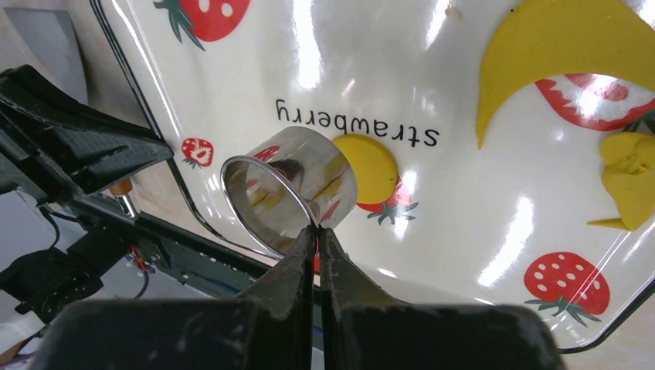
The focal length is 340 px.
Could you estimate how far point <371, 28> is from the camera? 16.7 cm
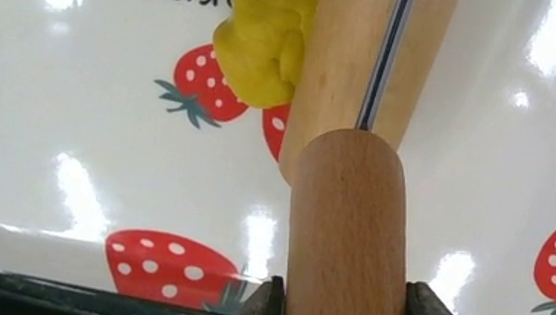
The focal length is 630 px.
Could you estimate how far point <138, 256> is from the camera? 32.3 cm
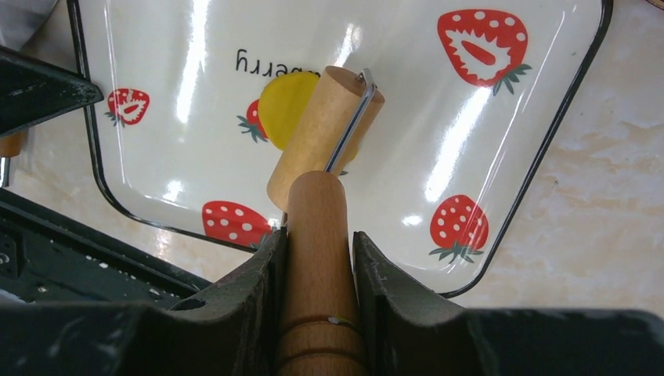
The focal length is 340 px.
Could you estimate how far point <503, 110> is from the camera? 23.7 cm
